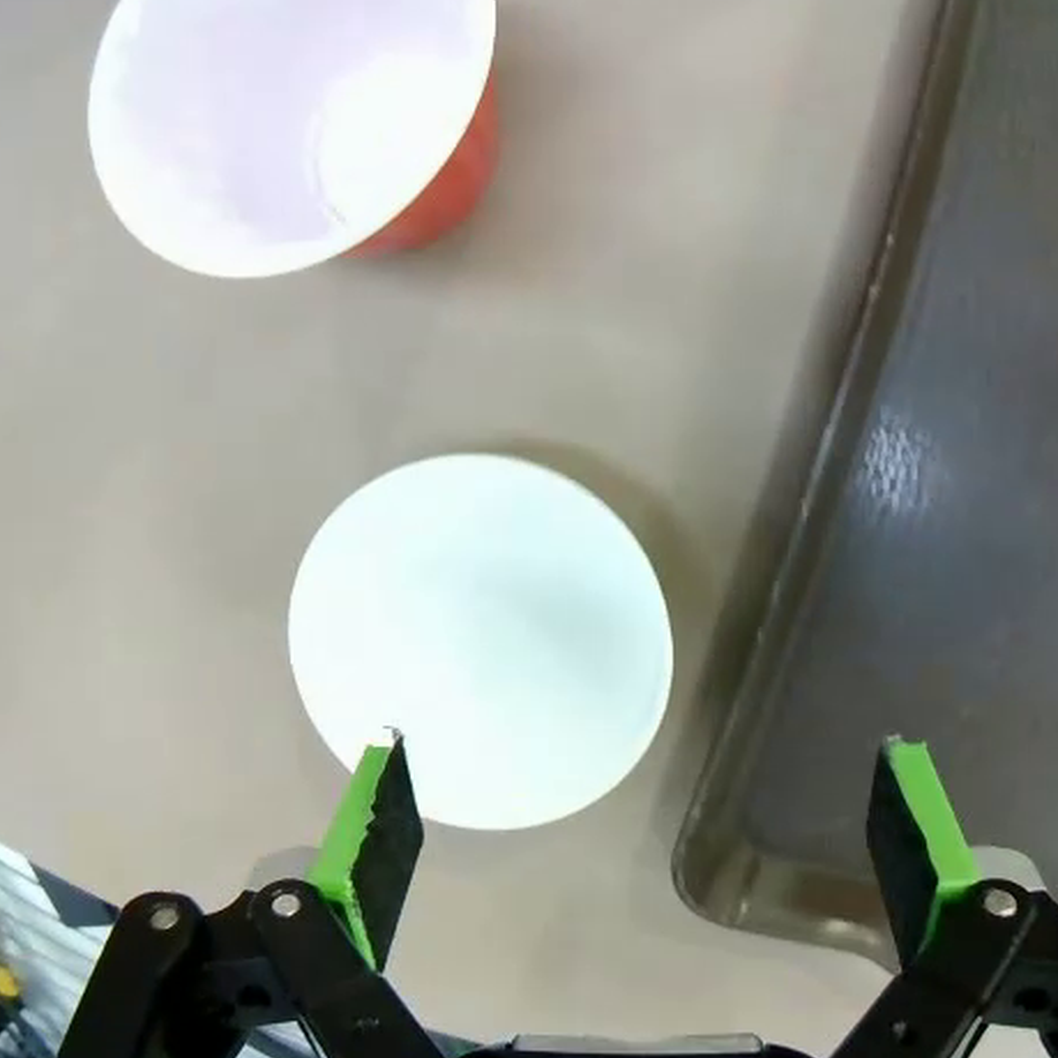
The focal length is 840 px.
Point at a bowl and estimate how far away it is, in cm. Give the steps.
Position in the image: (480, 635)
Edge pixels: (318, 529), (647, 746)
Apparent size = √((647 - 318)² + (746 - 529)²) = 394 px
Actual size ≈ 11.3 cm
Depth = focal length · actual size / apparent size = 840 · 11.3 / 394 = 24.1 cm
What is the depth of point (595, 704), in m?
0.23
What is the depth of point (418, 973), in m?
0.32
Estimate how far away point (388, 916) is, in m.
0.11
